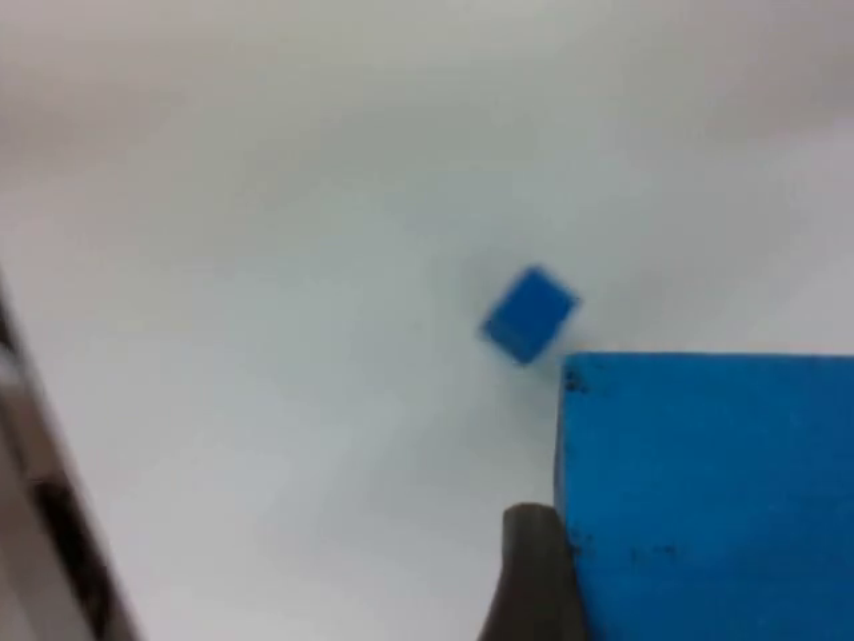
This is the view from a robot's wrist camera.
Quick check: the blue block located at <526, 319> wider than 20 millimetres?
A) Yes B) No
A)
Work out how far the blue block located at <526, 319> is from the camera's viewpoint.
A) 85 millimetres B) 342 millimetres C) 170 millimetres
B)
